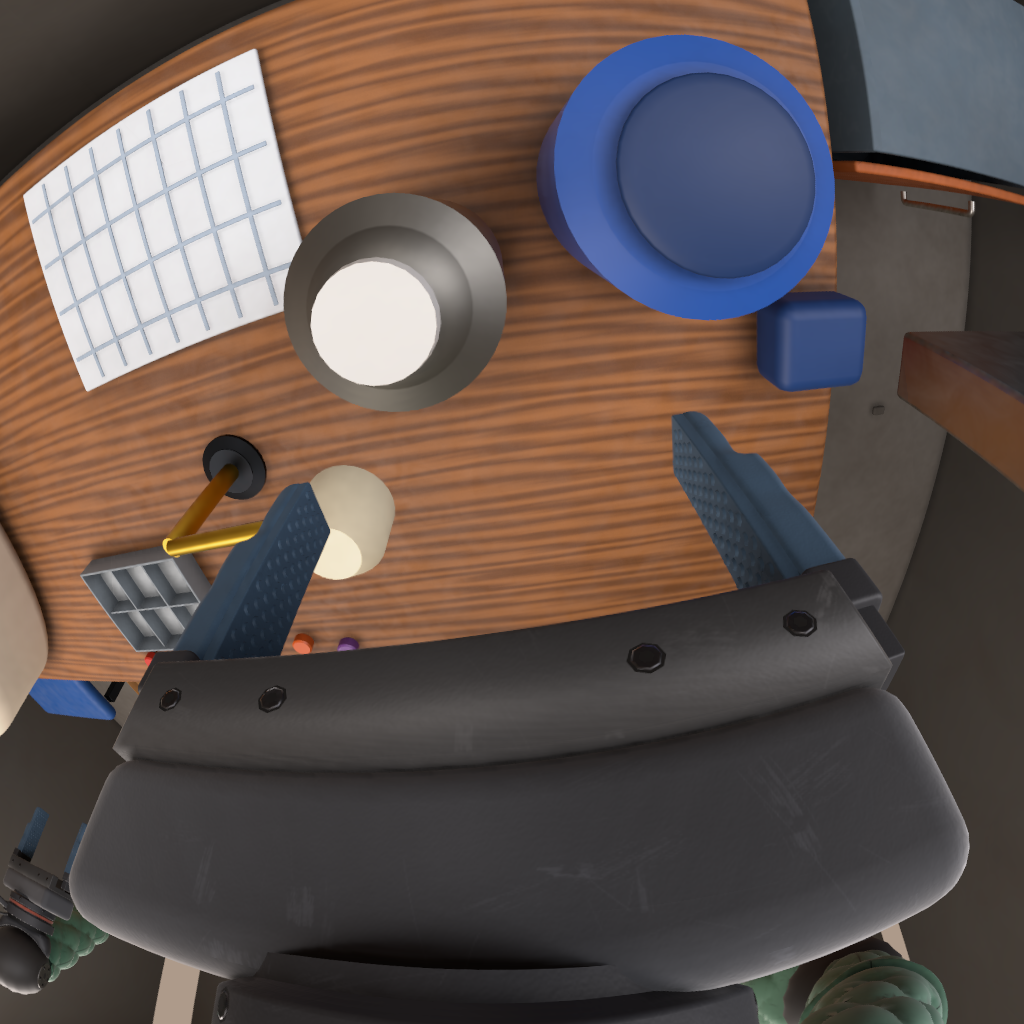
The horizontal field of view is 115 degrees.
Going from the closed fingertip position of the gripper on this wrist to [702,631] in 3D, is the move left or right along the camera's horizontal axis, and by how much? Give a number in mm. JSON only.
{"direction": "right", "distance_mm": 31}

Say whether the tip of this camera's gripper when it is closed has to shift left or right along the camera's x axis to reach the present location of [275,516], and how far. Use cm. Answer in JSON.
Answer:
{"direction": "left", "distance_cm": 6.0}

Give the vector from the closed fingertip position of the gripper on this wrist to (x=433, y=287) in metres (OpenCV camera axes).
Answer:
(-0.042, -0.128, 0.143)

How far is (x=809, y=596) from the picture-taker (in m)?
0.06

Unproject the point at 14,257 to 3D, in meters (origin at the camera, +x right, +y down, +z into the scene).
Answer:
(-0.718, -0.367, 0.419)

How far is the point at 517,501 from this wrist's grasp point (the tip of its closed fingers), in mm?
527

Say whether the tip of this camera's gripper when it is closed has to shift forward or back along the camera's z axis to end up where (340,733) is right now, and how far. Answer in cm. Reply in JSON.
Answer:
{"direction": "back", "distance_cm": 9.6}

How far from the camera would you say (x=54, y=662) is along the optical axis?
90.7 centimetres

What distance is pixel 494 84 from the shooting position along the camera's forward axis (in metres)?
0.40

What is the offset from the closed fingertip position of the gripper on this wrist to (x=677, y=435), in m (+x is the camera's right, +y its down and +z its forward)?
(0.053, -0.010, -0.015)

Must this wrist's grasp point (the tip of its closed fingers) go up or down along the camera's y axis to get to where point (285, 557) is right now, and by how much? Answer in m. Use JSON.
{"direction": "down", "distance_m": 0.023}

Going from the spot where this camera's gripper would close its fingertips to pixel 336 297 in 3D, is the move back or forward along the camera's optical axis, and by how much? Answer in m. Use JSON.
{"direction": "forward", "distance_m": 0.115}

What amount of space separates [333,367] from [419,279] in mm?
75

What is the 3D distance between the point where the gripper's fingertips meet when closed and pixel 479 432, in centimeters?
47.9

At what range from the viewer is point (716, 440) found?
12.4 cm

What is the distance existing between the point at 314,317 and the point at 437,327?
75 millimetres

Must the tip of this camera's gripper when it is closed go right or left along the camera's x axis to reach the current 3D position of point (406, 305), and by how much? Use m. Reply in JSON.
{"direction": "left", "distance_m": 0.054}

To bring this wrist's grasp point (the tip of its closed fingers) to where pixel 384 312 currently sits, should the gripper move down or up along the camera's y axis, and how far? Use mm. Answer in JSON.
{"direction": "up", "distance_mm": 104}

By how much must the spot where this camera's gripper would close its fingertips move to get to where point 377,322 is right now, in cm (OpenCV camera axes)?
(-7.2, -9.9, 12.5)

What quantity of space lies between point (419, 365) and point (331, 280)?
2.92 inches
